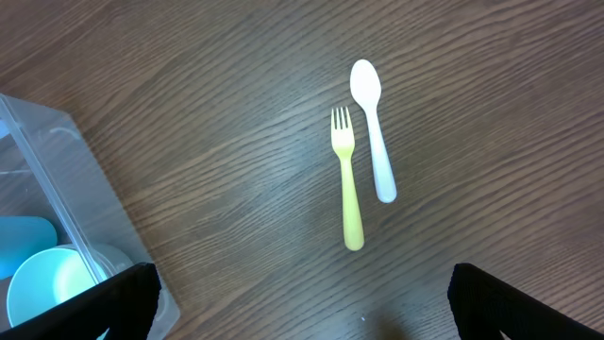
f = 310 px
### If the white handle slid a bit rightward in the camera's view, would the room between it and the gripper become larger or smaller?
larger

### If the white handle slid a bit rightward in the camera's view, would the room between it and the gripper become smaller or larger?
larger

